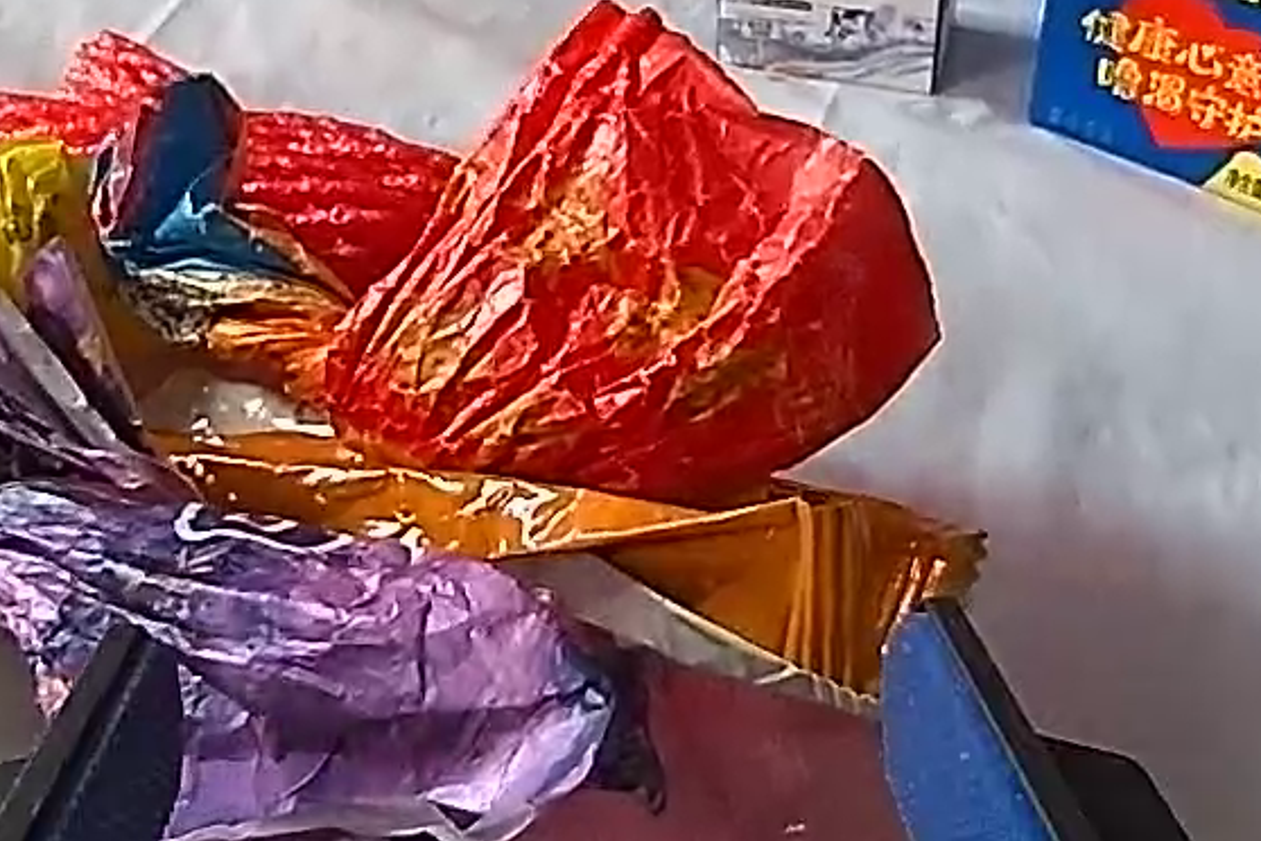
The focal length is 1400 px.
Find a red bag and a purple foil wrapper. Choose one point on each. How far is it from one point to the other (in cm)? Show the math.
Red bag: pixel (654, 285), depth ≈ 16.4 cm
Purple foil wrapper: pixel (367, 683), depth ≈ 14.3 cm
Difference across the image ≈ 5.3 cm
Depth difference = 16.4 - 14.3 = 2.1 cm
Straight-line distance = √(difference across the image² + depth difference²) = √(5.3² + 2.1²) = 5.7 cm
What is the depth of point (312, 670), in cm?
14.3
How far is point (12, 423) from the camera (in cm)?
18.4
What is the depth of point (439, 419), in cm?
17.2
